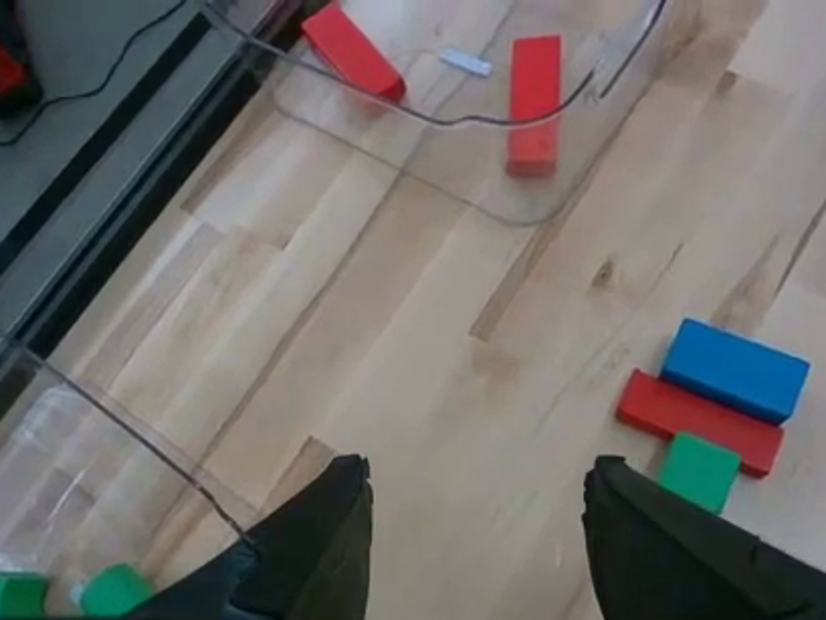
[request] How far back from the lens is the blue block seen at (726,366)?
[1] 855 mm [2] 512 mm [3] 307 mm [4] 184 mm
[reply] 3
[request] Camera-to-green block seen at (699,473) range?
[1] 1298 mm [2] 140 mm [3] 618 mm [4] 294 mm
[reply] 4
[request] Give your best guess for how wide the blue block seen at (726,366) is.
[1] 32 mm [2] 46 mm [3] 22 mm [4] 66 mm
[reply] 1
